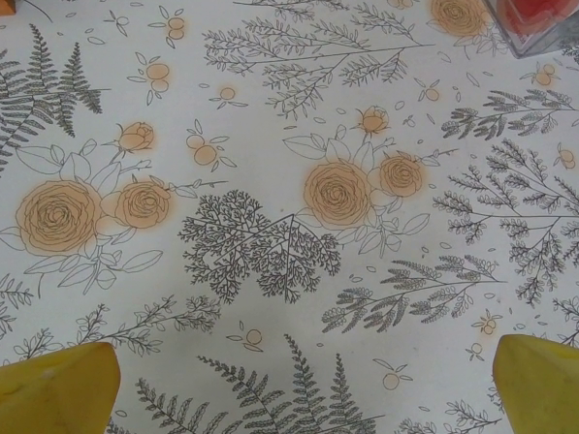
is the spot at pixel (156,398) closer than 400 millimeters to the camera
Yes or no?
Yes
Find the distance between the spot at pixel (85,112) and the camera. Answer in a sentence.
The depth is 212 millimeters.
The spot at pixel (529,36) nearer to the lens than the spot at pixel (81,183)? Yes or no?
No
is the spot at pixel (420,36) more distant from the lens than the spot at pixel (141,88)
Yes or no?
Yes
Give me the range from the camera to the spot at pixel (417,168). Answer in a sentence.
The camera is 229 millimeters from the spot at pixel (417,168).
